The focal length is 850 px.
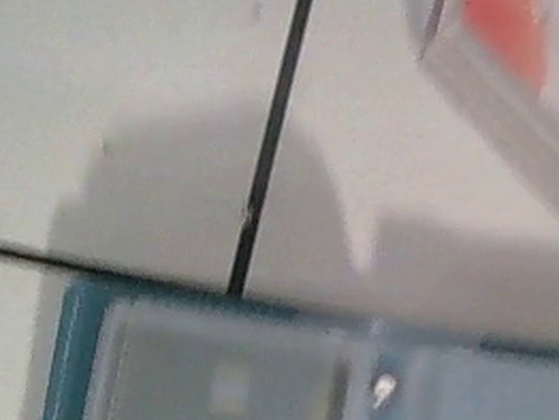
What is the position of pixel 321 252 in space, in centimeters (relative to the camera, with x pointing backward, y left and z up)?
(-20.3, -1.0, -1.0)

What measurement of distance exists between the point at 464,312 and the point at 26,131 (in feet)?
0.40

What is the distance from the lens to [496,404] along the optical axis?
0.598 feet

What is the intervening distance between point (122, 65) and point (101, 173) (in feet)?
0.10

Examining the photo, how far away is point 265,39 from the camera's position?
22.0cm

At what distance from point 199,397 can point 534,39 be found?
0.365 ft

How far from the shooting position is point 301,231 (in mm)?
206

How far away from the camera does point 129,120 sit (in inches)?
8.88

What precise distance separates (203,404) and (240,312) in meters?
0.02

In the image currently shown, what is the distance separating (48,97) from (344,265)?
0.09 metres

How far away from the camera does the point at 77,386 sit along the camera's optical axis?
0.691 feet

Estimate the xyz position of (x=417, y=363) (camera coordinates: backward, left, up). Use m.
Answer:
(-0.190, -0.032, -0.035)

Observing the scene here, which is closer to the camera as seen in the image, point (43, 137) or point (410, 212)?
point (410, 212)

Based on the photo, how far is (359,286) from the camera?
0.651 feet

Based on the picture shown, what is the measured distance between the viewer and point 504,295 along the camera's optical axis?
0.19 meters

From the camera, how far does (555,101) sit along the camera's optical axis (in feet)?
0.59

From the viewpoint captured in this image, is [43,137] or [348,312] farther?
[43,137]

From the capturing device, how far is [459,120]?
201mm

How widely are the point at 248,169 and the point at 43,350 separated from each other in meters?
0.07

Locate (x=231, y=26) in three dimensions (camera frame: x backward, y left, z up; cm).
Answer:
(-22.4, 1.1, 4.6)

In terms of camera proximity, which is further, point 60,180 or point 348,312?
point 60,180
